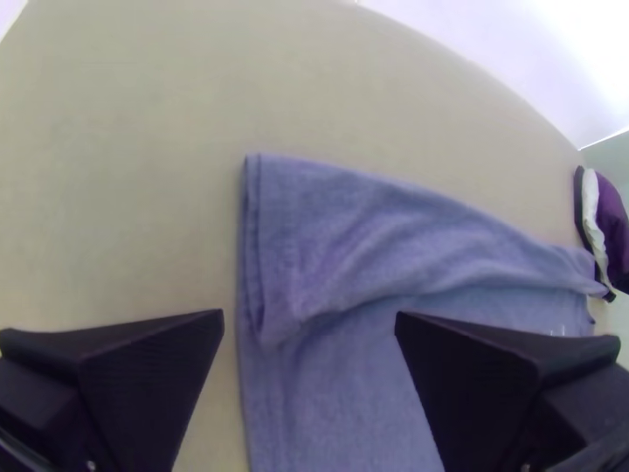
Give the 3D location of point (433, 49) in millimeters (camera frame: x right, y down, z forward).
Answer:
(157, -245, 317)

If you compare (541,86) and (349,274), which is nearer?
(349,274)

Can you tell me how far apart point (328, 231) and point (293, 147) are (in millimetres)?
65

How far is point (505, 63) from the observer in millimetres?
473

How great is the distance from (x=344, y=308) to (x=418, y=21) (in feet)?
1.62

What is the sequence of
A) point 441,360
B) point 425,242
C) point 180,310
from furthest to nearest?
point 425,242
point 180,310
point 441,360

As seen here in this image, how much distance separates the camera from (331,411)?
0.17 m

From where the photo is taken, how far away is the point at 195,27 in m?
0.18

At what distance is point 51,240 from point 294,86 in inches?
7.74

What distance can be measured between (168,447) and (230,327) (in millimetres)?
95

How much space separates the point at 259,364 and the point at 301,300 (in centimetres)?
4.5

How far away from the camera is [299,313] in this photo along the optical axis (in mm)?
162

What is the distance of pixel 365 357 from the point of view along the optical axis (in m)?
0.18

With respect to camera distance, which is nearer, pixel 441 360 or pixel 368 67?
pixel 441 360

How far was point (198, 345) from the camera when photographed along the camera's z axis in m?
0.09

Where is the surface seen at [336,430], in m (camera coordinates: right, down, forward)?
(0.015, 0.127, 0.167)

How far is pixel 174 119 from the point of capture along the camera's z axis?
16.6 cm

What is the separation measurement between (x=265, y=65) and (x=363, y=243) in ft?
0.50

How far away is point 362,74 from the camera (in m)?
0.24

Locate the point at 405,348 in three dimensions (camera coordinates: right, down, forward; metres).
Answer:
(0.033, 0.041, 0.101)

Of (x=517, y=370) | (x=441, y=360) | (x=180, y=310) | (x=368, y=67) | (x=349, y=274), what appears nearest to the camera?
(x=517, y=370)

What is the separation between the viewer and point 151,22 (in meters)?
0.17
